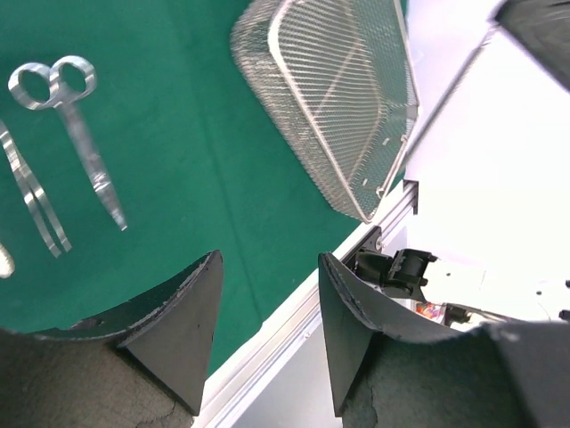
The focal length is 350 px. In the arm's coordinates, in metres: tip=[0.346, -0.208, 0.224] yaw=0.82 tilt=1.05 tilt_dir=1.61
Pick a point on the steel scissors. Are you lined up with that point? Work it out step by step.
Steel scissors: pixel (62, 98)
Where the gripper would land if lowered straight down: (81, 201)
Error right in the image: about -0.006 m
Error up in the image: about 0.078 m
Image right, in the arm's axes = (cos(yaw), sin(yaw)) = (cos(0.82), sin(0.82)) = (0.682, 0.731)
Image up, in the arm's axes = (-sin(yaw), cos(yaw)) = (-0.731, 0.682)
Move = error right * image right + error up * image up = -0.006 * (0.682, 0.731) + 0.078 * (-0.731, 0.682) = (-0.061, 0.049) m
New position = tip + move = (0.346, -0.208) + (-0.061, 0.049) = (0.285, -0.159) m
Distance to move = sqrt((-0.061)^2 + 0.049^2) = 0.078 m
Lined up (within 0.02 m)? 0.078 >= 0.02, so no
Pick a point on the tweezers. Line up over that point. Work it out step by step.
Tweezers: pixel (30, 187)
Where the gripper would land if lowered straight down: (81, 201)
Error right in the image: about -0.033 m
Error up in the image: about 0.015 m
Image right, in the arm's axes = (cos(yaw), sin(yaw)) = (cos(0.82), sin(0.82)) = (0.682, 0.731)
Image up, in the arm's axes = (-sin(yaw), cos(yaw)) = (-0.731, 0.682)
Move = error right * image right + error up * image up = -0.033 * (0.682, 0.731) + 0.015 * (-0.731, 0.682) = (-0.033, -0.014) m
New position = tip + move = (0.346, -0.208) + (-0.033, -0.014) = (0.313, -0.222) m
Distance to move = sqrt((-0.033)^2 + (-0.014)^2) = 0.036 m
Lined up before moving (within 0.02 m)? 0.036 >= 0.02, so no
